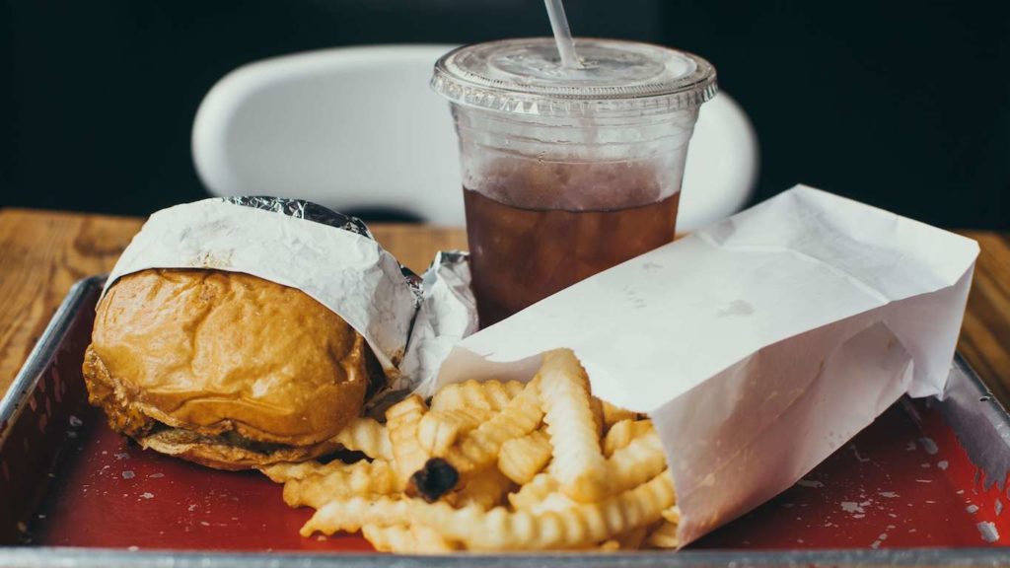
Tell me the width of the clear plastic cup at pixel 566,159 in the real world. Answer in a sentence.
The span of the clear plastic cup at pixel 566,159 from edge to edge is 10.7 centimetres.
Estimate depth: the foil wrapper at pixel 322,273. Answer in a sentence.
The camera depth at the foil wrapper at pixel 322,273 is 48.8 centimetres.
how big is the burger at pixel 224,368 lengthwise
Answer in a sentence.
The longest measurement of the burger at pixel 224,368 is around 9.5 centimetres.
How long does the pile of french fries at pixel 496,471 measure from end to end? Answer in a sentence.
From one end to the other, the pile of french fries at pixel 496,471 is roughly 12.3 centimetres.
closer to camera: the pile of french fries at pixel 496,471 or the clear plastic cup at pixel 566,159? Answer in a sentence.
In the comparison between the pile of french fries at pixel 496,471 and the clear plastic cup at pixel 566,159, the closer to the camera is the pile of french fries.
